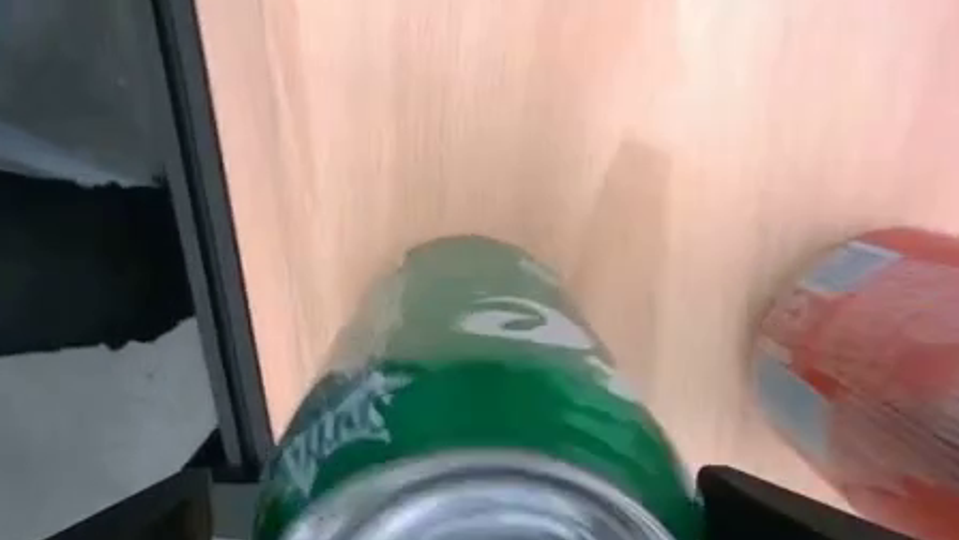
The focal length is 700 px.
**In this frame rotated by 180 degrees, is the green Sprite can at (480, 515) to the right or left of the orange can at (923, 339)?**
right

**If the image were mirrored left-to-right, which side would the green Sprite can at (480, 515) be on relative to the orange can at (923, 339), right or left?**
right

